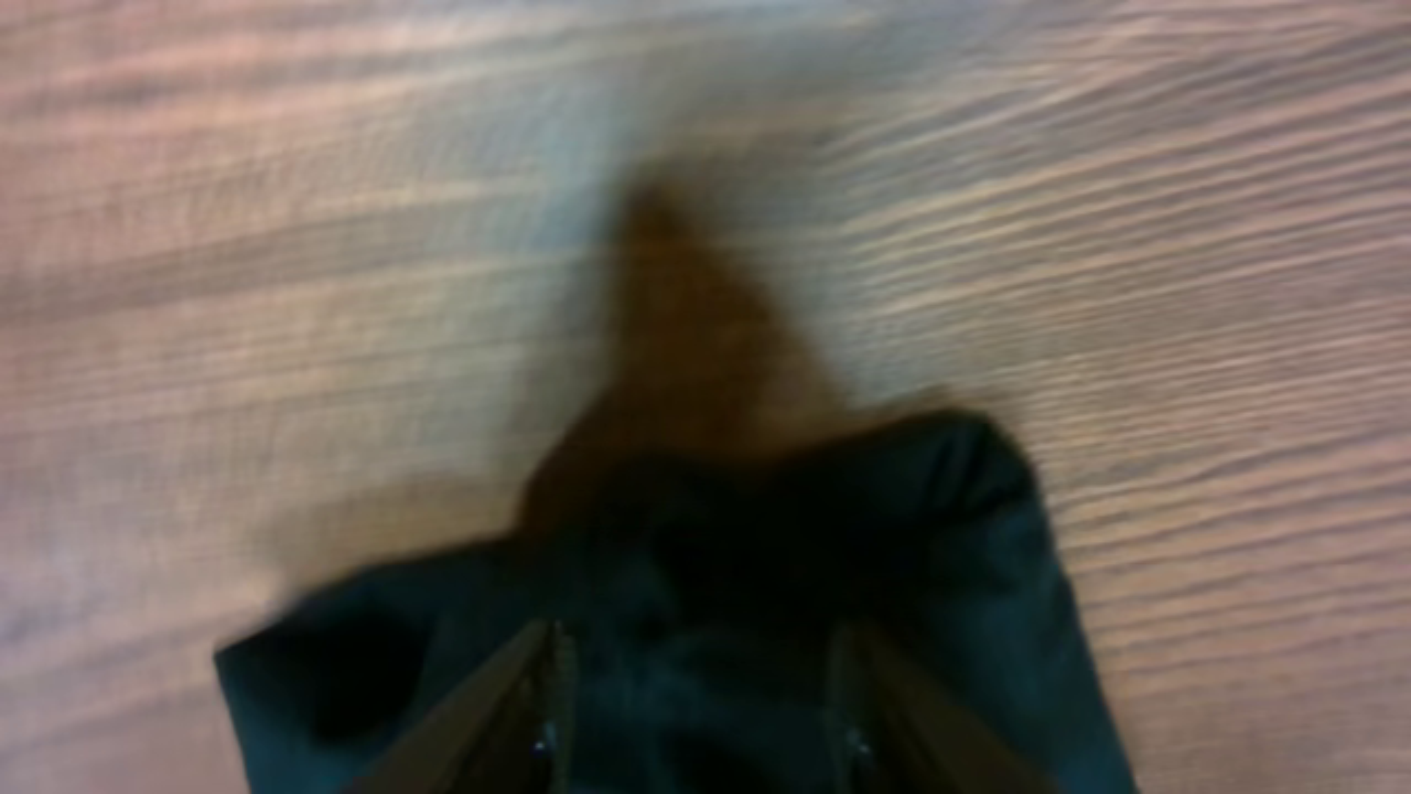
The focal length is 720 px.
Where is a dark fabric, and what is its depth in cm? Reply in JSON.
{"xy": [708, 572], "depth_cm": 17.9}
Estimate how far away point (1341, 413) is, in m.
0.169
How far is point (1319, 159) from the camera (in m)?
0.144
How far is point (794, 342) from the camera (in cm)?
16.4
